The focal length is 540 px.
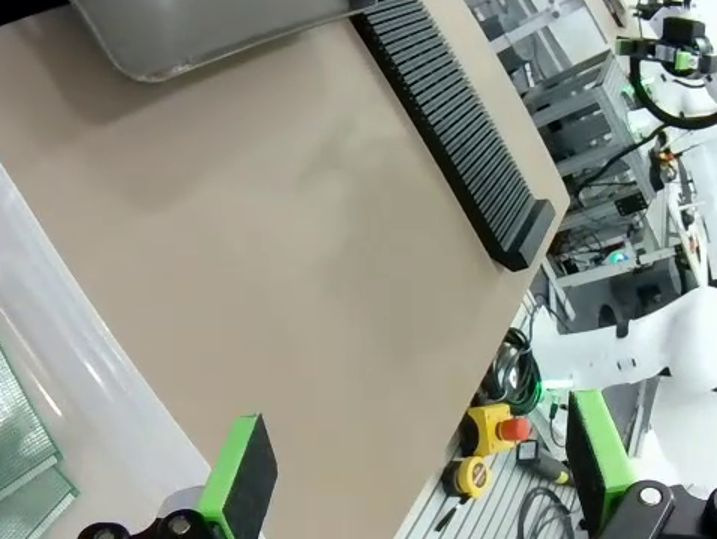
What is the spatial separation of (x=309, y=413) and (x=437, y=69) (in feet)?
1.75

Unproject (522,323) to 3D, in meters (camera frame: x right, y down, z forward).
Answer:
(0.321, 0.106, 1.030)

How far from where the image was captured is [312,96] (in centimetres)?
59.3

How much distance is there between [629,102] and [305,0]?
2.35 meters

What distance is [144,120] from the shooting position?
1.429ft

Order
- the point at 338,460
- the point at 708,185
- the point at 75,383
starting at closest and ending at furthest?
the point at 75,383 < the point at 338,460 < the point at 708,185

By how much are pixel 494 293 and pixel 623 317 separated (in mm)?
3183

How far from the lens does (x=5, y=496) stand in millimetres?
285

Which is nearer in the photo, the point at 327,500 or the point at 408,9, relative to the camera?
the point at 327,500

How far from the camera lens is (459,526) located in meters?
0.78

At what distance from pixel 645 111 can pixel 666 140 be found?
256mm

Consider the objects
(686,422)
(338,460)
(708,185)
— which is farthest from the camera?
(686,422)

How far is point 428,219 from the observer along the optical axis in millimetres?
687

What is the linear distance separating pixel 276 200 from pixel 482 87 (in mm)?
526

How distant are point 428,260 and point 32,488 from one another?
19.82 inches

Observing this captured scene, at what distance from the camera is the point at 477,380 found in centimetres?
67.9

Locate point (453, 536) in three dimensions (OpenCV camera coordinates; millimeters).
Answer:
(146, 415, 768)

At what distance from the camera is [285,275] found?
0.51 m

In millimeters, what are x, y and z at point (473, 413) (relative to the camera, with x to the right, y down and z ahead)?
(179, 226, 820)

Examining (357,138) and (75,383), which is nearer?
(75,383)

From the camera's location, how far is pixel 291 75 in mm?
576

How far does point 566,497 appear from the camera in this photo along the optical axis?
102.5 cm

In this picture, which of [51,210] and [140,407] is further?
[51,210]
